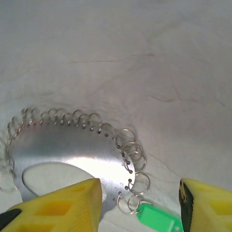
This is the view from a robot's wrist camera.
(1) Sideways and up-down adjustment to point the claw at the green key near (159, 221) in cm? Round it.
Solution: 2 cm right, 10 cm down
(2) How far to go forward till I'm level with the green key near (159, 221) in cm? Round it.
Solution: About 5 cm
